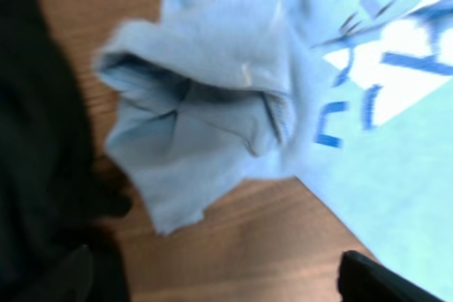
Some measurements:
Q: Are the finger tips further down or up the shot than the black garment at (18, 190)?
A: Down
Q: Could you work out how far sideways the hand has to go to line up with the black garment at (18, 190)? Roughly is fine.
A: 0.11 m to the left
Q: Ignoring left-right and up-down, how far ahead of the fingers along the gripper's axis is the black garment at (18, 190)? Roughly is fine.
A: Around 0.06 m
